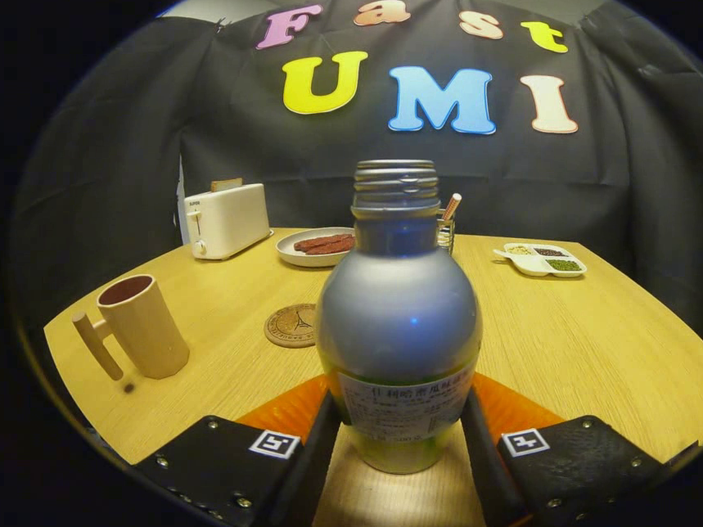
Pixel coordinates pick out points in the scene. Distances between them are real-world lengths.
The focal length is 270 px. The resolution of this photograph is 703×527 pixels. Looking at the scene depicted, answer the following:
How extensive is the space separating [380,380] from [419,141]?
78.6 centimetres

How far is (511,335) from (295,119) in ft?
3.080

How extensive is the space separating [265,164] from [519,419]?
101.8cm

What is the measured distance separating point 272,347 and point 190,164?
1184 mm

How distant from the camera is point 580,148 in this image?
491 millimetres

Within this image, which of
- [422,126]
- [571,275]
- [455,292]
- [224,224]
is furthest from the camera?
[422,126]

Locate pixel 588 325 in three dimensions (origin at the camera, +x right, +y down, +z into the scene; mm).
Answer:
(279, 87, 220)

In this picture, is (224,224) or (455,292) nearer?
(455,292)

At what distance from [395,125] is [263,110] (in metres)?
0.516

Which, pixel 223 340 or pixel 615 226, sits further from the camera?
pixel 615 226

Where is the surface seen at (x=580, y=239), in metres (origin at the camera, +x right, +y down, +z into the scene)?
(0.659, -0.088, 0.570)

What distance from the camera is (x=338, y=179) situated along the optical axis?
2.677ft

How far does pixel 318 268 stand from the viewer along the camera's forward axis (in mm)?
477

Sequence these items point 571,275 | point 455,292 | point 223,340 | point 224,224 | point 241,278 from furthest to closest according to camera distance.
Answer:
1. point 224,224
2. point 241,278
3. point 571,275
4. point 223,340
5. point 455,292

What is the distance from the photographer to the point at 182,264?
0.580 metres

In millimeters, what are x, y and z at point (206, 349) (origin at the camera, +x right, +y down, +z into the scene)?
(-171, 108, 261)

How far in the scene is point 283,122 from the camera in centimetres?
80.7

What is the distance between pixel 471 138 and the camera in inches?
24.95

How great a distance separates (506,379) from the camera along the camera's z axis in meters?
0.184

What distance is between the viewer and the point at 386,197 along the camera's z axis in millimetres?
78

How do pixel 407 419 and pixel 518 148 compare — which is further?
pixel 518 148

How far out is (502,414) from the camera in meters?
0.080

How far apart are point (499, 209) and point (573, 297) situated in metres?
0.461
